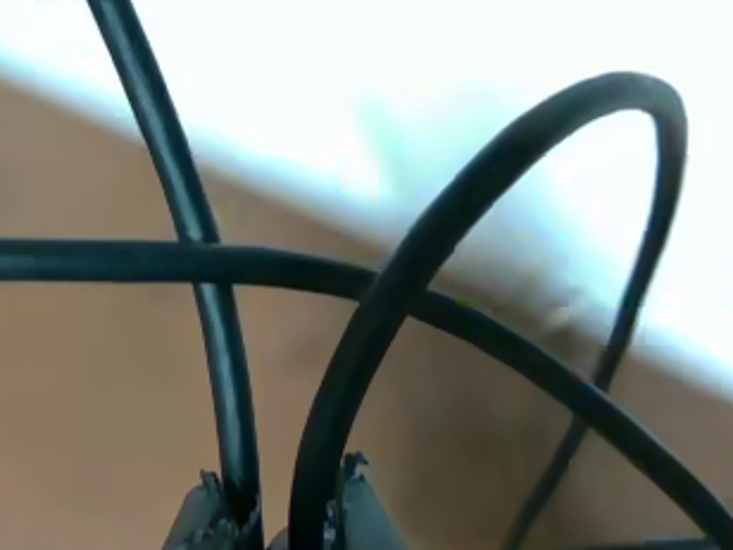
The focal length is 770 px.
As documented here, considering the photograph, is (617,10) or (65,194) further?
(65,194)

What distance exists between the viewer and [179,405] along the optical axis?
1.275 ft

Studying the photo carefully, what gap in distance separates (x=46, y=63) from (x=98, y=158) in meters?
0.063

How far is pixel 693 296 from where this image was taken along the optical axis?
428mm

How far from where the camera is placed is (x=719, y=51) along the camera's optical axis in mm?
312

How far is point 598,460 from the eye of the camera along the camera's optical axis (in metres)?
0.446

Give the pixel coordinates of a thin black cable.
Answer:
(193, 208)

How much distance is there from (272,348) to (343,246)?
81 mm

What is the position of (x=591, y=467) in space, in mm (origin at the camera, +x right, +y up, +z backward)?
(121, -106, -443)

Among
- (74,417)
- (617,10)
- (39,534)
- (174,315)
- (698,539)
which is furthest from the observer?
(698,539)

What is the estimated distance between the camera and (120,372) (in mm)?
387

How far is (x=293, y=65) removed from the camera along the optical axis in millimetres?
376

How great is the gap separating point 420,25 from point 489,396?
0.210 metres

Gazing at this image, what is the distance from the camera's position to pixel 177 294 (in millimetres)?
417

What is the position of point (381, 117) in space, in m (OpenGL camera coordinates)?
(0.006, 0.078, -0.388)

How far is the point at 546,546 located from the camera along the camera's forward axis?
414mm

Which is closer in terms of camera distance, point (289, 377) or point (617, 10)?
point (617, 10)

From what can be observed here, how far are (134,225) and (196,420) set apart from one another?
12.0 cm
